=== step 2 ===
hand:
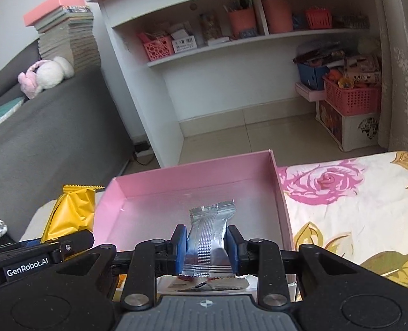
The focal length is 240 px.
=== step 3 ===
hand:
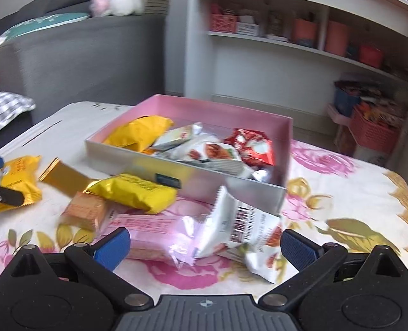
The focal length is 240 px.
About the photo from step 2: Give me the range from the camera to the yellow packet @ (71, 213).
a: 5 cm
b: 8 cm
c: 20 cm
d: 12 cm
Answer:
c: 20 cm
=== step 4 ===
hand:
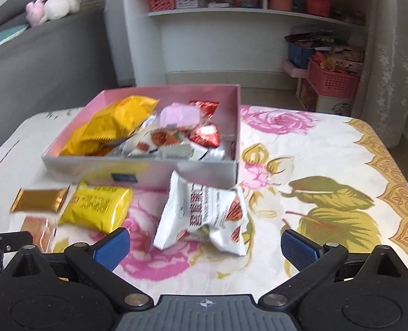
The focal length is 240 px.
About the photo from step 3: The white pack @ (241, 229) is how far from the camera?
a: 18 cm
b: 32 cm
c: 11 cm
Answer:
a: 18 cm
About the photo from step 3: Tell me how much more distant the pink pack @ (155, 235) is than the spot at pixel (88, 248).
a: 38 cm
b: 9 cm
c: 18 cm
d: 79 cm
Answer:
b: 9 cm
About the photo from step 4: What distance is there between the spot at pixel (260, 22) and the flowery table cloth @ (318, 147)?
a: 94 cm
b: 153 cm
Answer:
a: 94 cm
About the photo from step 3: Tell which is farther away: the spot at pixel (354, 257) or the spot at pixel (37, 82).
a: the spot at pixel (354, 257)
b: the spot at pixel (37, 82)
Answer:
b: the spot at pixel (37, 82)
